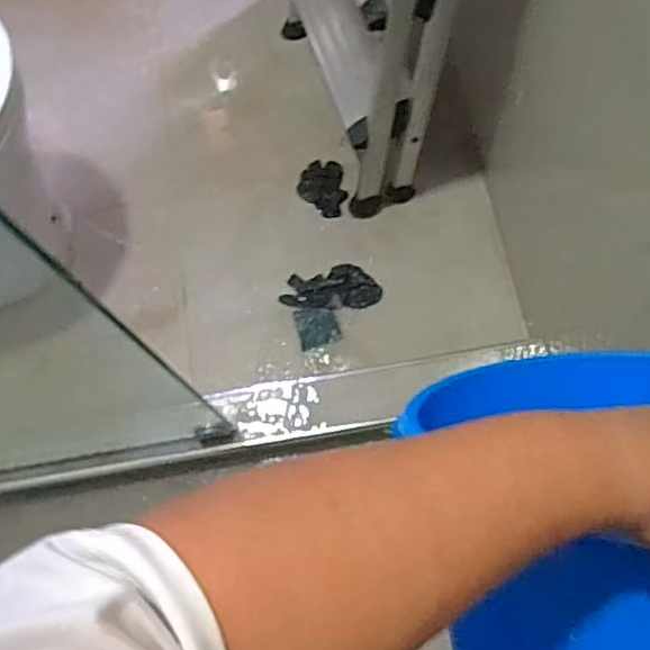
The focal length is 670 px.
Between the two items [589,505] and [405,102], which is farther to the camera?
[405,102]

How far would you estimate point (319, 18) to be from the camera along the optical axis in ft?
3.922

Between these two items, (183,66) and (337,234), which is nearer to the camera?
(337,234)

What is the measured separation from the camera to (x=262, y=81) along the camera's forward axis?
142.5cm

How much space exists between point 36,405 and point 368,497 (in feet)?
3.695

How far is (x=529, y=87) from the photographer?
1023 millimetres

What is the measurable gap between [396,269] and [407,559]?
1.059 meters

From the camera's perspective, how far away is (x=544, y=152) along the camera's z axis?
3.341ft

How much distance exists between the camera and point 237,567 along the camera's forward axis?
20.4cm

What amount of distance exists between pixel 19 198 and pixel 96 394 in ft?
1.159

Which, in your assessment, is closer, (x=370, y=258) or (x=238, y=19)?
(x=370, y=258)

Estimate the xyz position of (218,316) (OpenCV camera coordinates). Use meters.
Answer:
(-0.194, -0.015, 1.231)

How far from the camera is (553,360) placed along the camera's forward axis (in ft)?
1.633

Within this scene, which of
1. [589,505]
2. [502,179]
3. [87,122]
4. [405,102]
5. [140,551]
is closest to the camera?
[140,551]

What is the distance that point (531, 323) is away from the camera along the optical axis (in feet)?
3.805

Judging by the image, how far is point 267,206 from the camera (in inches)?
49.92

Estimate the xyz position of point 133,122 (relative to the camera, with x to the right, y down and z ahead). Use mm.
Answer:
(-397, -421, 1396)

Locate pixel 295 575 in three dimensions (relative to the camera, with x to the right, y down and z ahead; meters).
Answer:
(-0.009, 0.078, 0.209)

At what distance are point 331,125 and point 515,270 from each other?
0.483m

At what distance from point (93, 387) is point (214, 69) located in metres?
0.719

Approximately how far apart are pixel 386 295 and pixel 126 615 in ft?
3.594

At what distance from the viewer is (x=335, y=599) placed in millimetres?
211

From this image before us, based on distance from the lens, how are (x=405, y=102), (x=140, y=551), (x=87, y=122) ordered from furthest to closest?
1. (x=87, y=122)
2. (x=405, y=102)
3. (x=140, y=551)
